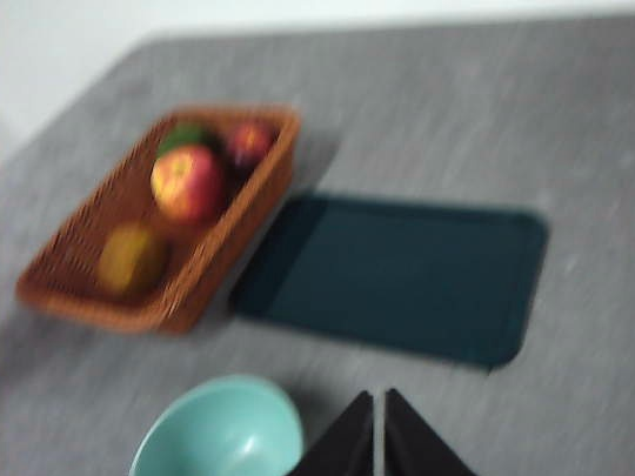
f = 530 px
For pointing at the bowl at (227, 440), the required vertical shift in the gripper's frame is down.
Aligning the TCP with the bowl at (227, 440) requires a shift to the left.
